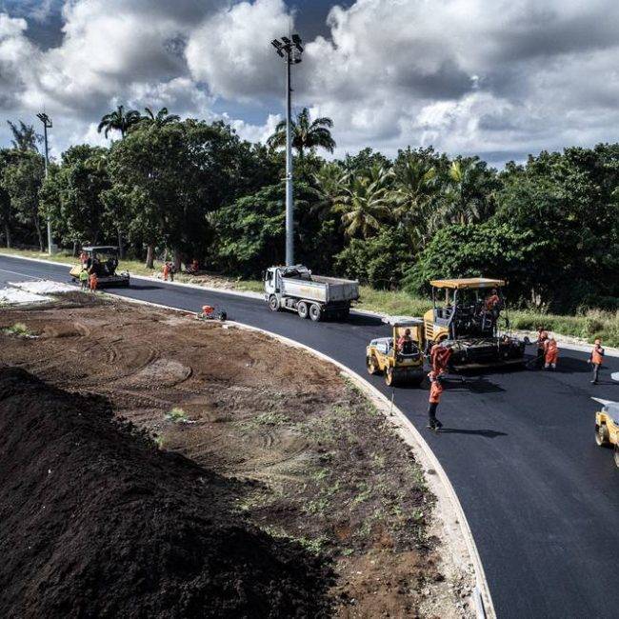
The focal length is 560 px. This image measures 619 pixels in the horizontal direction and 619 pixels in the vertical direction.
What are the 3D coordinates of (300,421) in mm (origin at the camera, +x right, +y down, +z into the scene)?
(-216, 2676, 13453)

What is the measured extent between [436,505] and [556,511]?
1.95m

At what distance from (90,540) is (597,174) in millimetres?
29629

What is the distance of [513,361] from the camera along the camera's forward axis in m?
17.7

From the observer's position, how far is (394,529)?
28.6ft

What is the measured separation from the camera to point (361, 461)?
1124cm

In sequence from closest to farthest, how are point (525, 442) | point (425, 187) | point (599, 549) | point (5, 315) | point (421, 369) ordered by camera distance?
point (599, 549) → point (525, 442) → point (421, 369) → point (5, 315) → point (425, 187)

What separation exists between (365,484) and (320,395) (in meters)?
5.34

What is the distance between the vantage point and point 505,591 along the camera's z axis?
7.34 metres

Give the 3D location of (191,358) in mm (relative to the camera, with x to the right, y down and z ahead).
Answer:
(-3992, 1665, 19094)

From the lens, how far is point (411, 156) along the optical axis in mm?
44500

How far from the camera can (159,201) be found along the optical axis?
132 ft

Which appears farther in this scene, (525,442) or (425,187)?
(425,187)

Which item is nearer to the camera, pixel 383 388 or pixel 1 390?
pixel 1 390

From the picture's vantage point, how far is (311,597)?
702cm

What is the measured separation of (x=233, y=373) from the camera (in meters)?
17.5

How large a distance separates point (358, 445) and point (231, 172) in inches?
1312

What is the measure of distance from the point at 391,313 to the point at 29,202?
50.7 meters

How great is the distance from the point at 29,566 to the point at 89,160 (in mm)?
48576

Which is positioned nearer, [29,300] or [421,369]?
[421,369]

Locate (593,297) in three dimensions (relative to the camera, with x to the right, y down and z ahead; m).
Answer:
(14.50, -0.61, 28.70)

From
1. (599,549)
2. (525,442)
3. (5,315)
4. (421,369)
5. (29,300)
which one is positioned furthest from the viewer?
(29,300)

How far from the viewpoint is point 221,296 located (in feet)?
112
